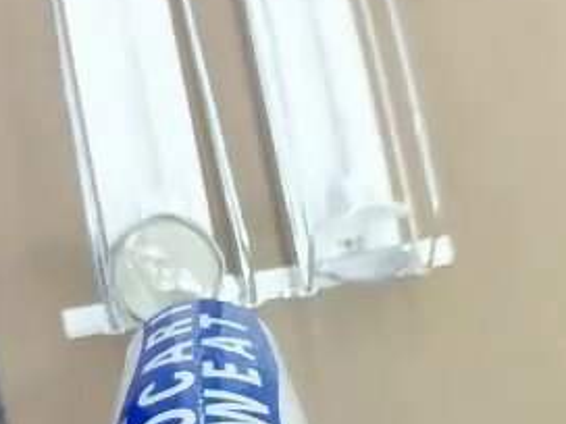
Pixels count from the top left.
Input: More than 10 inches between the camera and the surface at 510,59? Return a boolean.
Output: True
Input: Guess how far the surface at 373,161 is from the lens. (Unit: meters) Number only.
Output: 0.478
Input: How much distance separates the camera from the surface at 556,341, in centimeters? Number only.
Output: 49.5
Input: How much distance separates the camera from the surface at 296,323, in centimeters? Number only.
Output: 46.9
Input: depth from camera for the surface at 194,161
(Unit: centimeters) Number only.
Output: 46.0
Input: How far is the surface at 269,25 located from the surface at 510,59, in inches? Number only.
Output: 6.6
